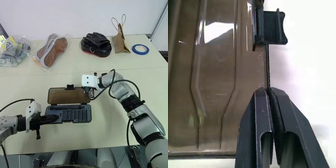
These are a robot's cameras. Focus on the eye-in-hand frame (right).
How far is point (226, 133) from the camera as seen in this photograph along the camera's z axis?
0.104 metres

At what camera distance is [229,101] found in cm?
11.2

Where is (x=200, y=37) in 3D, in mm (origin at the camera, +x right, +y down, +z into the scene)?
(-48, -44, 127)

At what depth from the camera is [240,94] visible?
0.373 ft

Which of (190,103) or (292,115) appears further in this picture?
(190,103)

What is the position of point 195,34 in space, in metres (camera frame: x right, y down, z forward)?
(-0.053, -0.047, 0.127)

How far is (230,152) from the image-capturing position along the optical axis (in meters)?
0.099

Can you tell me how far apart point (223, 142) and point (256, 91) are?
0.049 meters

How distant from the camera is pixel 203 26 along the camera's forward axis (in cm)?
12.8

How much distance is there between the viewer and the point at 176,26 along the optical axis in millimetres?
125

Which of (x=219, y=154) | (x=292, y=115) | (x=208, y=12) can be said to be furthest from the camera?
(x=208, y=12)

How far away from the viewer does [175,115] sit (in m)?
0.103

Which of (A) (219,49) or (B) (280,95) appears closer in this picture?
(B) (280,95)

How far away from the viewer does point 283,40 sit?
0.113 m

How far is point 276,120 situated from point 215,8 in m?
0.124

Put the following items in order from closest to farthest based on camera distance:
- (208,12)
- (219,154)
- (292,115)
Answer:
(292,115) < (219,154) < (208,12)

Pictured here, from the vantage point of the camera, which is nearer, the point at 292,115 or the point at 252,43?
the point at 292,115

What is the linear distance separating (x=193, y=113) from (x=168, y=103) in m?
0.021

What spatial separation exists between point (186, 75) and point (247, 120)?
0.077m

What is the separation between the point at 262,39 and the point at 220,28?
4.7 cm

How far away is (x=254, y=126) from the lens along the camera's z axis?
62 mm

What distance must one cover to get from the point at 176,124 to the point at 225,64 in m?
0.061

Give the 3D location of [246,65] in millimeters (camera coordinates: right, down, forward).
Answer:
(-5, -16, 119)
